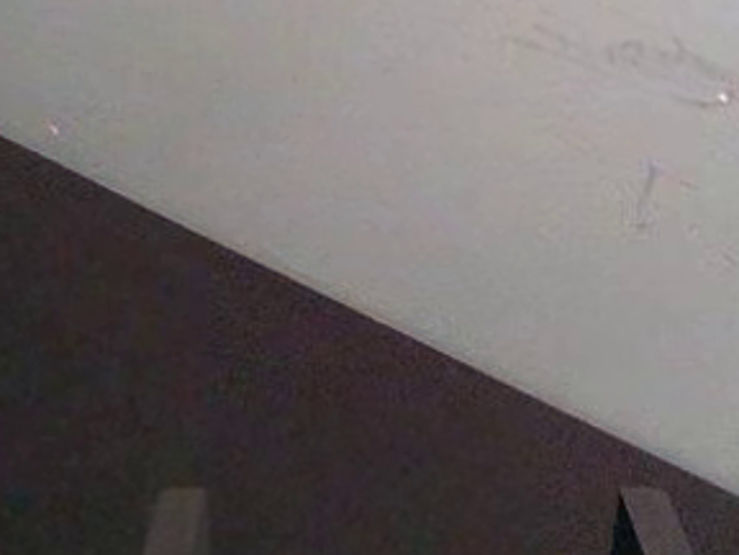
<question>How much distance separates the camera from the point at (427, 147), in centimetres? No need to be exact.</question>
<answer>~42 centimetres.</answer>
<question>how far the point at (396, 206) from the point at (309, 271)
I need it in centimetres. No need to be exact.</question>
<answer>~6 centimetres.</answer>
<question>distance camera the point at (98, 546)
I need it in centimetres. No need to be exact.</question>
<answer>~31 centimetres.</answer>
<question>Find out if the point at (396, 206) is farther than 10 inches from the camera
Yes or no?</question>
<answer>Yes.</answer>
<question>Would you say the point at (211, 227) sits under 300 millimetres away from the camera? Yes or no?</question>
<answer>No.</answer>
